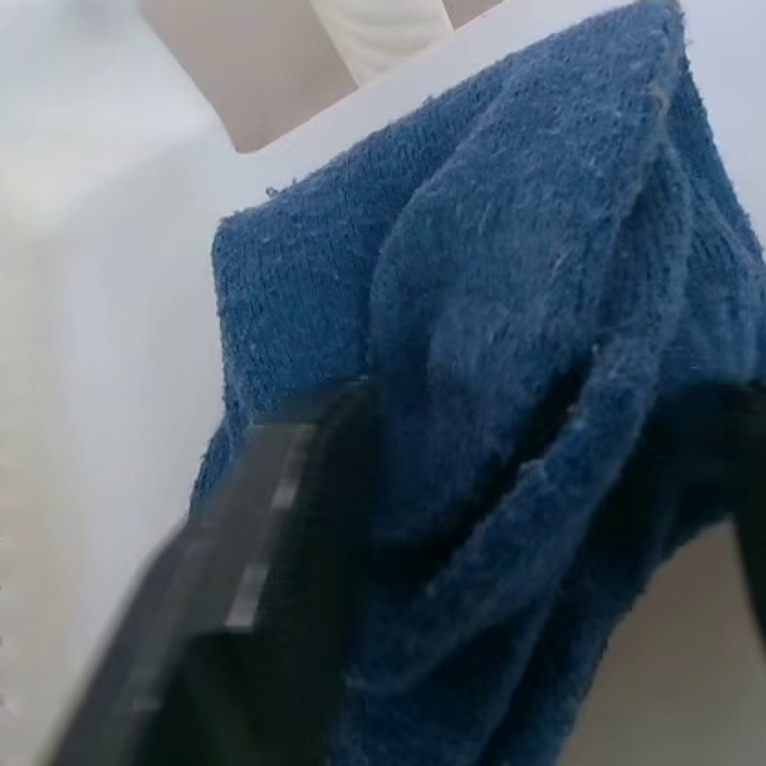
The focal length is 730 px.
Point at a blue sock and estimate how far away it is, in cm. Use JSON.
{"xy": [504, 292], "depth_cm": 8.4}
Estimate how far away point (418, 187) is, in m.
0.107
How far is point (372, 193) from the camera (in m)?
0.113
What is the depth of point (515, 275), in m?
0.084
